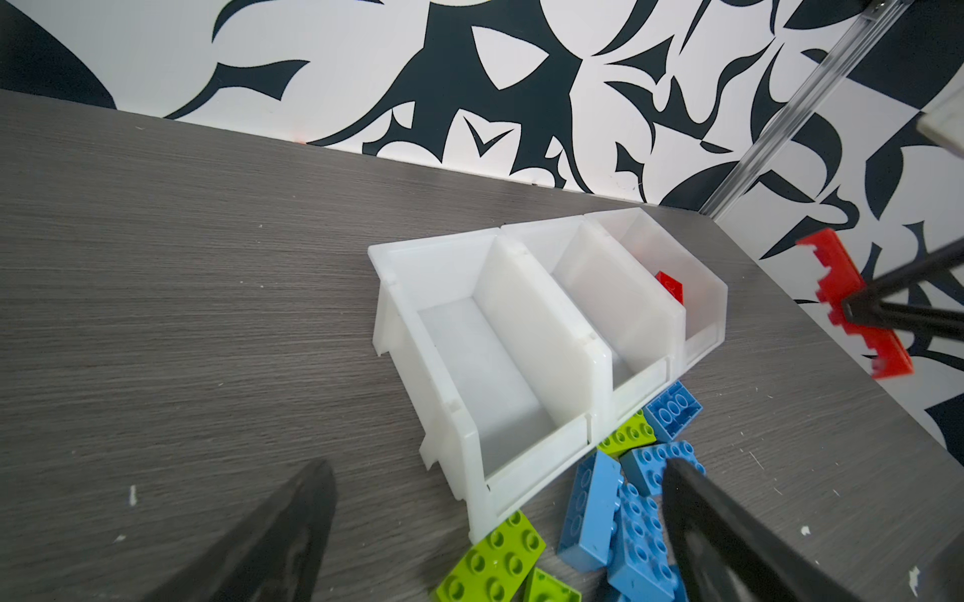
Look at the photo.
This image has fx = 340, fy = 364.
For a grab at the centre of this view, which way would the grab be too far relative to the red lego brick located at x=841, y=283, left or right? Left
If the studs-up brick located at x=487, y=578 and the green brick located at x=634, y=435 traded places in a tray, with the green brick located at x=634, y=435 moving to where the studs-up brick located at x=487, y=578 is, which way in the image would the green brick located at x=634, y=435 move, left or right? Left
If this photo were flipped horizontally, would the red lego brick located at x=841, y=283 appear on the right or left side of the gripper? Left
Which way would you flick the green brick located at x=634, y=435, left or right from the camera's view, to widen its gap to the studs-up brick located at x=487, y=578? Right
